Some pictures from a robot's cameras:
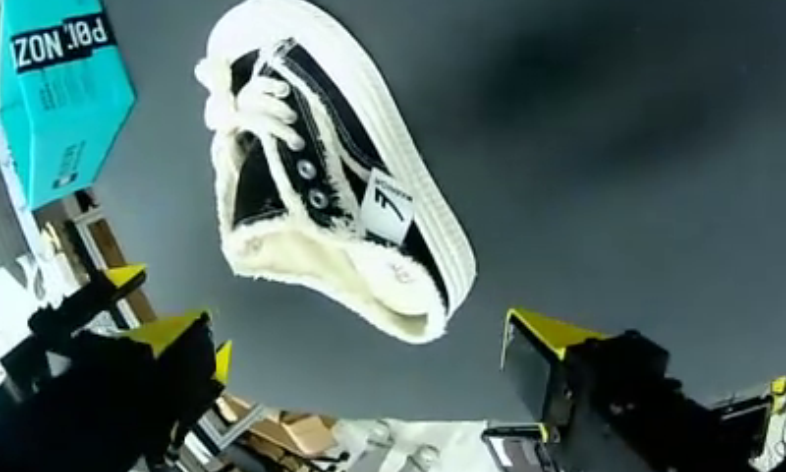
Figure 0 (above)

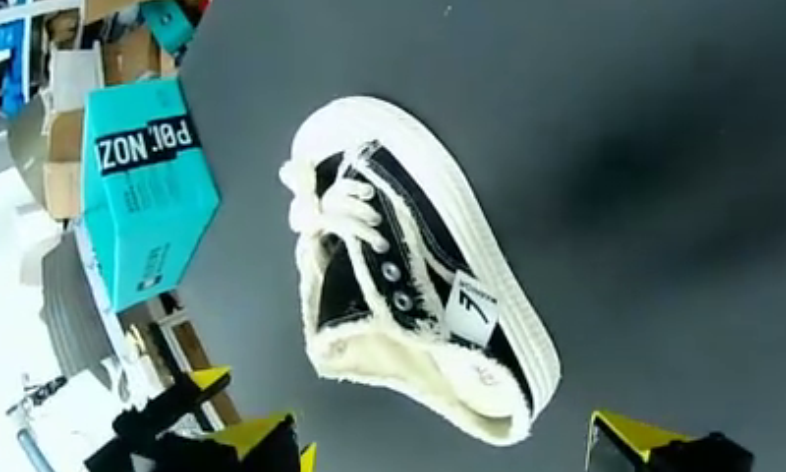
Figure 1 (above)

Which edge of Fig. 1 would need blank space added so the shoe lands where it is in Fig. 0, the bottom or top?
Bottom

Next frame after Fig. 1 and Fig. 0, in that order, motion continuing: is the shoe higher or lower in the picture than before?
Higher

